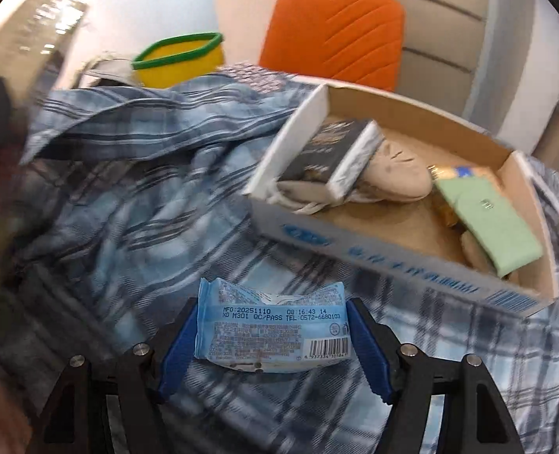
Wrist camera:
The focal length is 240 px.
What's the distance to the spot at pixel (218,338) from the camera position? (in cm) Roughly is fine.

approximately 10 centimeters

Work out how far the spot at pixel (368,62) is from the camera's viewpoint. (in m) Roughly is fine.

approximately 0.40 meters

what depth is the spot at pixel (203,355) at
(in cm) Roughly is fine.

approximately 9 centimeters

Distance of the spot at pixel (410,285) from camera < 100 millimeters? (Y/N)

N

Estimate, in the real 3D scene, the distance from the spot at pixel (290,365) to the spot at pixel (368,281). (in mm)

approximately 80 millimeters

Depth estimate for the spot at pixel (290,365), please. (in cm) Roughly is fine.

approximately 9 centimeters

